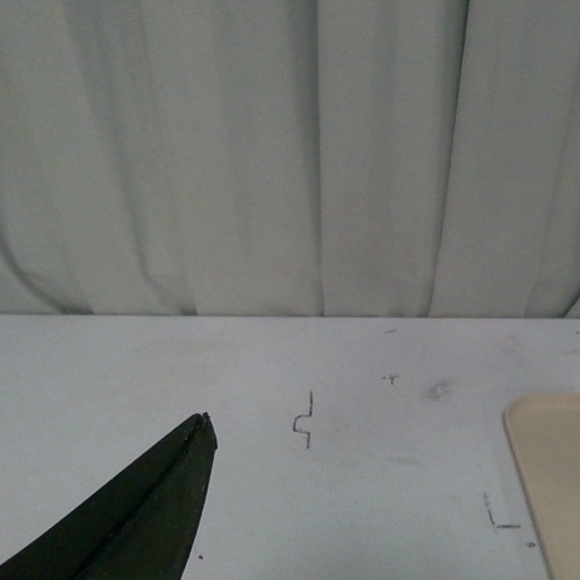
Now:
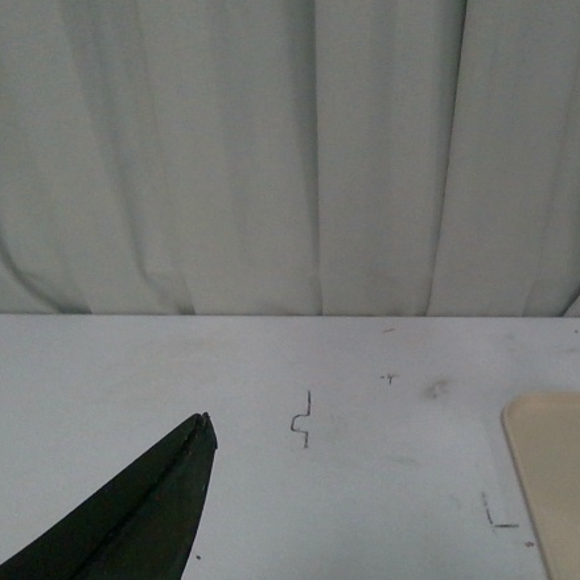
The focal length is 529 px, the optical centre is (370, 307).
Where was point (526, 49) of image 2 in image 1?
[528, 51]
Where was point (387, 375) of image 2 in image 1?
[389, 376]
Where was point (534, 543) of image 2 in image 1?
[536, 544]
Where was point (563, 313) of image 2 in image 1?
[565, 314]
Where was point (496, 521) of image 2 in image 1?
[497, 521]
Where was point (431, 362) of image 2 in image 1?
[433, 363]
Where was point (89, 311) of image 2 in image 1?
[91, 311]
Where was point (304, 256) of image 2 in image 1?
[306, 257]
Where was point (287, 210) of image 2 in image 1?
[289, 211]
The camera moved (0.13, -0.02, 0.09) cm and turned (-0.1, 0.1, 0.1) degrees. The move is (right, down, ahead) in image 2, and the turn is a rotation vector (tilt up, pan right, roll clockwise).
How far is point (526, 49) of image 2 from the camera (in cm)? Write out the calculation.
In image 1: (528, 51)
Lens distortion: small
Corrected for the turn = (528, 51) rotated by (0.1, -0.1, -0.1) degrees = (527, 50)
Disparity in x = 527 - 526 = 1 px, too small to triangulate
Depth: about 41.9 cm
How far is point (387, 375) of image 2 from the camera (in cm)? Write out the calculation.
In image 1: (389, 376)
Lens distortion: small
Corrected for the turn = (389, 376) rotated by (0.1, -0.1, -0.1) degrees = (388, 375)
Disparity in x = 388 - 387 = 1 px, too small to triangulate
Depth: about 51.7 cm
